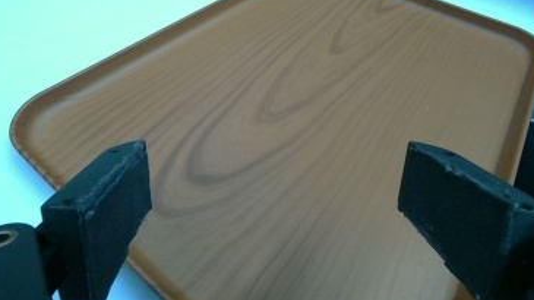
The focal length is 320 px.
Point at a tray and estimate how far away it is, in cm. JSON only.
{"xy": [288, 109], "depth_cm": 23.3}
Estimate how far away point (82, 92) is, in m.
0.23
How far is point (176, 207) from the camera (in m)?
0.18
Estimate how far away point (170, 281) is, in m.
0.15
